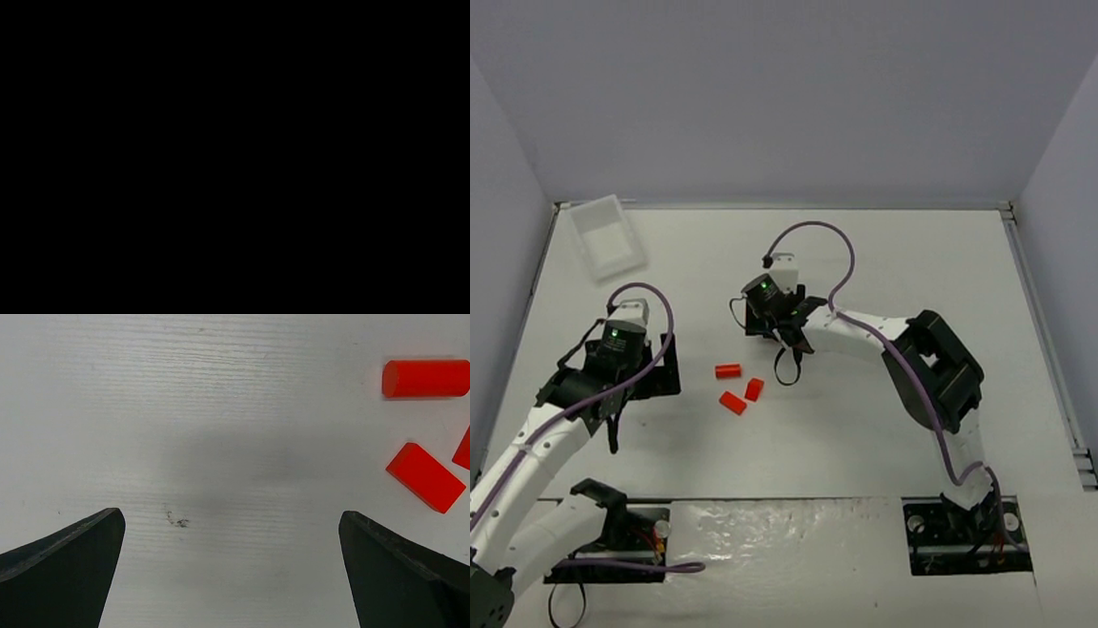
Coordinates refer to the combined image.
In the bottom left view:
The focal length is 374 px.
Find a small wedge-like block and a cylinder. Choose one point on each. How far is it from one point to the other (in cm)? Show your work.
Small wedge-like block: at (425, 476), depth ≈ 25.4 cm
Cylinder: at (427, 379), depth ≈ 23.1 cm
Difference across the image ≈ 6.2 cm
Depth difference = 25.4 - 23.1 = 2.3 cm
Total distance = √(difference across the image² + depth difference²) = √(6.2² + 2.3²) = 6.6 cm
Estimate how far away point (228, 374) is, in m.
0.246
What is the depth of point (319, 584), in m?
0.274
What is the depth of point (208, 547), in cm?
26.5
